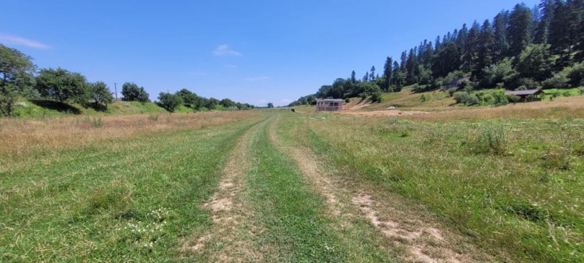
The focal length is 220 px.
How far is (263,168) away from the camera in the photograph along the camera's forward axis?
802 centimetres

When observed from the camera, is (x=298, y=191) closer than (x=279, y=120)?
Yes

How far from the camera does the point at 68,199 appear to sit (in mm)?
4836

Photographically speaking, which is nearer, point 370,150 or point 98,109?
point 370,150

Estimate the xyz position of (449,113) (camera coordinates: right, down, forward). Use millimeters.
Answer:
(19153, -2178, 27031)

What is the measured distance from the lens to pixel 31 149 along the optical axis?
8.84 metres

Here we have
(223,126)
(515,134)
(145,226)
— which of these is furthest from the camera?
(223,126)

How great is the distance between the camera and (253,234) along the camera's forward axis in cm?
385

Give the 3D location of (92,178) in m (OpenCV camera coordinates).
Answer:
(-5.63, 1.33, 6.26)

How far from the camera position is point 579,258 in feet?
9.58

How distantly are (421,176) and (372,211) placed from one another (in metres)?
2.28

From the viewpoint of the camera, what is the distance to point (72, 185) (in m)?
5.66

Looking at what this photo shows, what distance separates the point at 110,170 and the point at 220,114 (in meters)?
42.8

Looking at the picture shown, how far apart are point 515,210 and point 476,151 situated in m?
4.95

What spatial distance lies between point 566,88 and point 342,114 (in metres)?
50.7

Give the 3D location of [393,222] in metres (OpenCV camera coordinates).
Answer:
(1.95, 1.74, 4.25)

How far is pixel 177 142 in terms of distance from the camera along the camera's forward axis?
1295 cm

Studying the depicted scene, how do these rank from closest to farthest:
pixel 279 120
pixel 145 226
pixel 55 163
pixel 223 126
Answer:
pixel 145 226, pixel 55 163, pixel 223 126, pixel 279 120

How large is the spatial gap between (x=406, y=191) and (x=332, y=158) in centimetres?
381

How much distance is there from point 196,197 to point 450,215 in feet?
18.1

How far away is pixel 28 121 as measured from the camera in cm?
1791

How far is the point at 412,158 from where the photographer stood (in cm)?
771

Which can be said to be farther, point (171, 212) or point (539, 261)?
point (171, 212)
